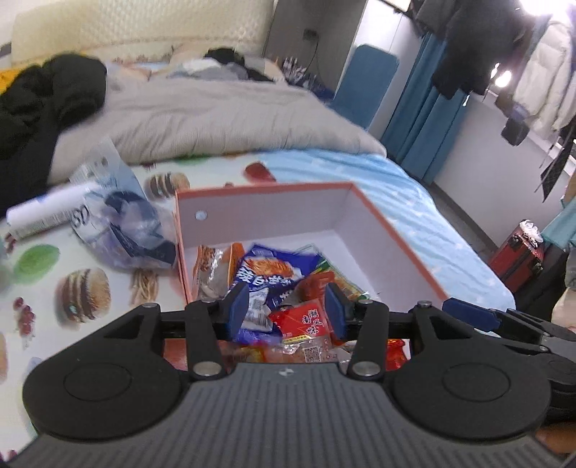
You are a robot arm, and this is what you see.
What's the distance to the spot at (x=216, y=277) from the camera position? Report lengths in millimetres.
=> Around 354 mm.
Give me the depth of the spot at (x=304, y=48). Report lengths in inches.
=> Roughly 68 in.
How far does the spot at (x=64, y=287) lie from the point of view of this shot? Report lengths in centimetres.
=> I'd say 30 cm.
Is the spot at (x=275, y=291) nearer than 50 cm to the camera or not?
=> yes
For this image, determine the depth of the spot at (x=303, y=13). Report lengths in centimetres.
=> Roughly 152 cm.
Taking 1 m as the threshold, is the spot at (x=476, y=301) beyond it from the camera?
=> no
